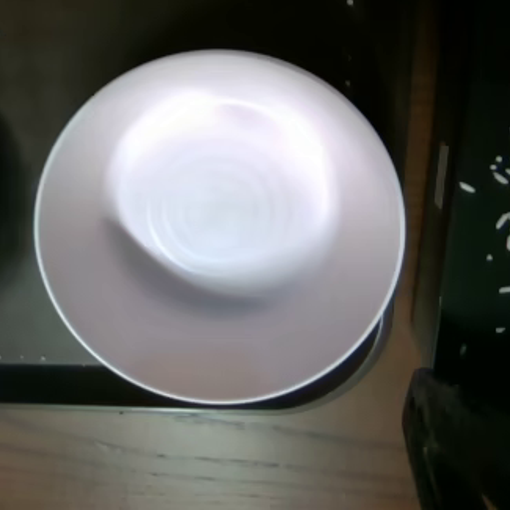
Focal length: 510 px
Operator: Can you estimate how wide the white bowl @ (220, 206) actually is, in centimetres? Return JSON.
Robot: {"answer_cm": 11.7}
Operator: Please report the distance between the lens and the white bowl @ (220, 206). I need it in centimetres. Return JSON.
Robot: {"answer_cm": 20.7}
